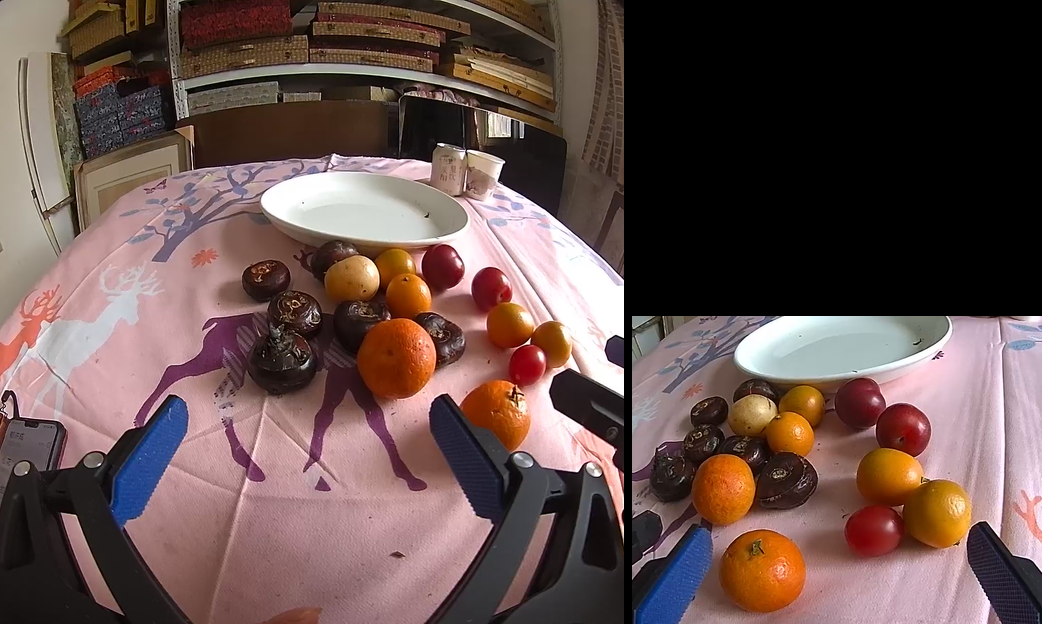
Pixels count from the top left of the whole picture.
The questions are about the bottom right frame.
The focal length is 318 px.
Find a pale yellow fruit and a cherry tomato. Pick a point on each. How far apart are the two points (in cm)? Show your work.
Pale yellow fruit: at (751, 414), depth: about 24.7 cm
Cherry tomato: at (874, 530), depth: about 15.7 cm
Difference in the image plane: about 11.0 cm
Depth difference = 24.7 - 15.7 = 9.0 cm
Total distance = sqrt(difference in the image plane^2 + depth difference^2) = sqrt(11.0^2 + 9.0^2) = 14.2 cm
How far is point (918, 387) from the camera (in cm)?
29.3
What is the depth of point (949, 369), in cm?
30.9
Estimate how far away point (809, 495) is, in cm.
20.2
